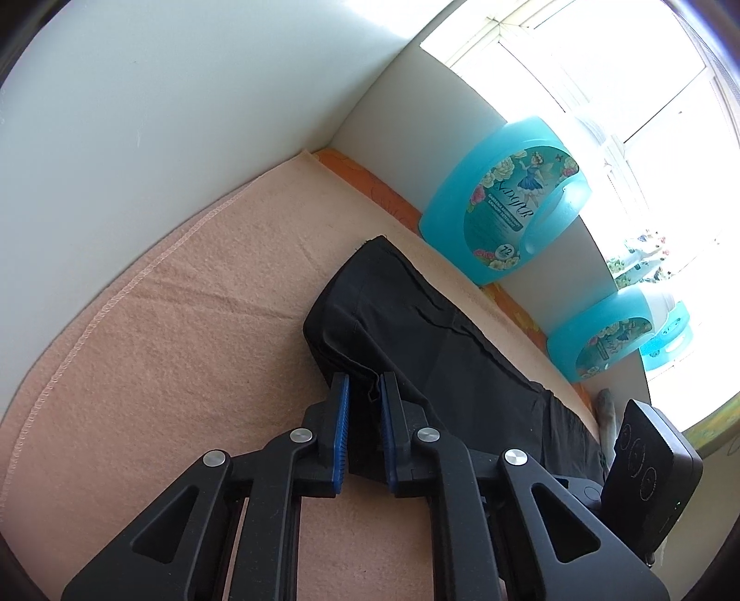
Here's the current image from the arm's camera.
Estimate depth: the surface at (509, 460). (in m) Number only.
0.064
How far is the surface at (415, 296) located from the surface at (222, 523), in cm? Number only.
22.4
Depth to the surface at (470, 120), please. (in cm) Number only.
29.3
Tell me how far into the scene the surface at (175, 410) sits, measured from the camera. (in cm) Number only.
10.3
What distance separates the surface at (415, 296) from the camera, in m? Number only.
0.248
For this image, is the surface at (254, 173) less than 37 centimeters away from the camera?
Yep
